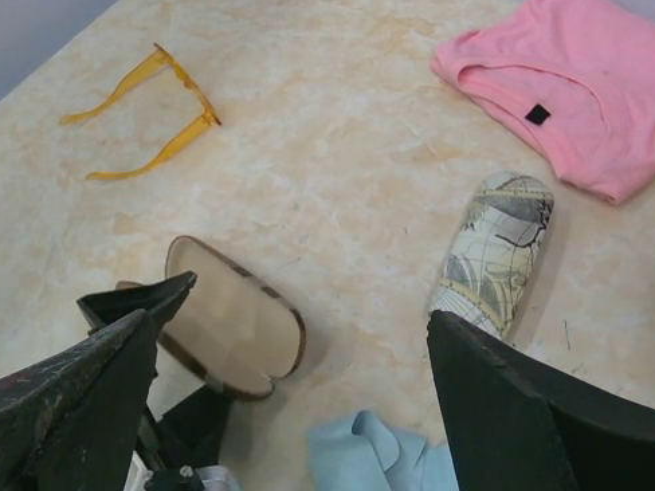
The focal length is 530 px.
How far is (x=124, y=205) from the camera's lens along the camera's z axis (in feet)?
1.769

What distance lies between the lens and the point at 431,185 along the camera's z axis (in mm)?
487

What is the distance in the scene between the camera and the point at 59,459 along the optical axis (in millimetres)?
86

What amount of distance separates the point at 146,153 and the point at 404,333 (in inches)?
13.86

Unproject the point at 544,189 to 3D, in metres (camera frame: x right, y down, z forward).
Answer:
(0.175, -0.045, 0.431)

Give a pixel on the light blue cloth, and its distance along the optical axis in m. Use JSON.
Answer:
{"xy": [383, 479], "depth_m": 0.340}

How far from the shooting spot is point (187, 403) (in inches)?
15.33

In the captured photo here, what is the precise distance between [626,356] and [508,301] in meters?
0.091

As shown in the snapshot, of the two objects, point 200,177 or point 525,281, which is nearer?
point 525,281

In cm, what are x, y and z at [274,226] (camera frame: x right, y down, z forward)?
(-5.0, -1.8, 49.2)

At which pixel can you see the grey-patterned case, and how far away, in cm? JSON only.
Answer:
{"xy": [490, 251], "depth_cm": 39.6}

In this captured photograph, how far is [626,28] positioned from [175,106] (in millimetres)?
480

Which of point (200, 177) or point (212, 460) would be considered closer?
point (212, 460)

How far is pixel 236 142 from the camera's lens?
0.562 meters

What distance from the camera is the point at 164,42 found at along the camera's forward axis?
0.691 m

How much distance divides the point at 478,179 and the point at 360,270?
140 millimetres

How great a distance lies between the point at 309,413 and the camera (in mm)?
391

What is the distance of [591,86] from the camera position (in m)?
0.490

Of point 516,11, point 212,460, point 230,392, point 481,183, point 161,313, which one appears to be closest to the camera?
point 161,313
